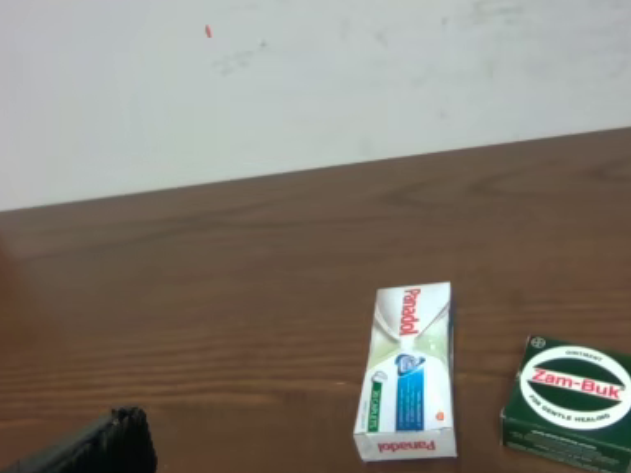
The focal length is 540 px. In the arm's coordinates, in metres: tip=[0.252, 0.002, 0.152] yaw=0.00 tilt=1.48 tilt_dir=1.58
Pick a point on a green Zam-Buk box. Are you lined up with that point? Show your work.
Green Zam-Buk box: pixel (572, 411)
Where the gripper would land if lowered vertically: below the image
Gap right in the image ~ 0.072 m
Gap up in the image ~ 0.115 m
Image right, in the arm's axes = (cos(yaw), sin(yaw)) = (cos(0.00), sin(0.00)) = (1.000, 0.000)
Image up, in the arm's axes = (-sin(yaw), cos(yaw)) = (0.000, 1.000)
Move = gap right * image right + gap up * image up = 0.072 * (1.000, 0.000) + 0.115 * (0.000, 1.000) = (0.072, 0.115) m
Goal = tip + move = (0.252, 0.002) + (0.072, 0.115) = (0.324, 0.117) m
Distance to move = sqrt(0.072**2 + 0.115**2) = 0.136 m
Lined up (within 0.02 m)? 0.136 >= 0.02, so no
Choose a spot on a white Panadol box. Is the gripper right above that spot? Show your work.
White Panadol box: pixel (405, 421)
Where the gripper would land if lowered vertically: below the image
Gap right in the image ~ -0.010 m
Gap up in the image ~ 0.118 m
Image right, in the arm's axes = (cos(yaw), sin(yaw)) = (cos(0.00), sin(0.00)) = (1.000, 0.000)
Image up, in the arm's axes = (-sin(yaw), cos(yaw)) = (0.000, 1.000)
Move = gap right * image right + gap up * image up = -0.010 * (1.000, 0.000) + 0.118 * (0.000, 1.000) = (-0.010, 0.118) m
Goal = tip + move = (0.252, 0.002) + (-0.010, 0.118) = (0.242, 0.120) m
Distance to move = sqrt((-0.010)**2 + 0.118**2) = 0.118 m
Lined up (within 0.02 m)? 0.118 >= 0.02, so no
